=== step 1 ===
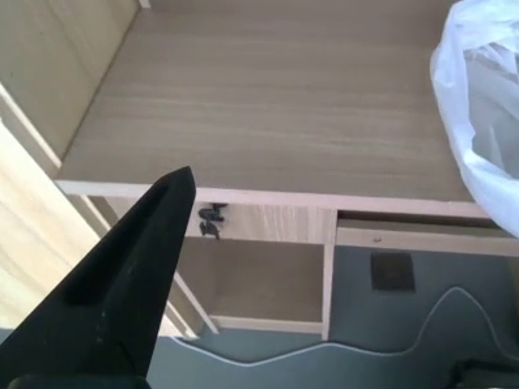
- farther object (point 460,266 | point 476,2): Point 460,266
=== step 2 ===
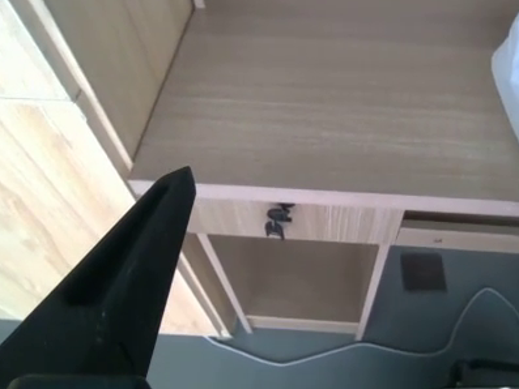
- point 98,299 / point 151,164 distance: 0.435 metres
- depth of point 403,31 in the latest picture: 0.611 metres
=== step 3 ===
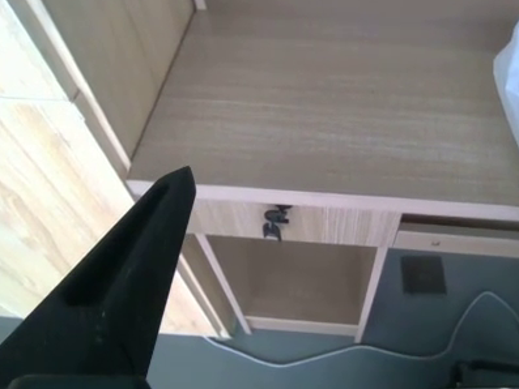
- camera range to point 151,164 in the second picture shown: 0.513 metres
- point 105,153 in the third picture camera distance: 0.484 metres
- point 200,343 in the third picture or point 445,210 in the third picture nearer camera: Point 445,210 in the third picture
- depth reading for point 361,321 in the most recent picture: 0.904 metres
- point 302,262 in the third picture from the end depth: 1.057 metres
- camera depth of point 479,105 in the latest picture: 0.523 metres
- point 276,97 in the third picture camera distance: 0.557 metres
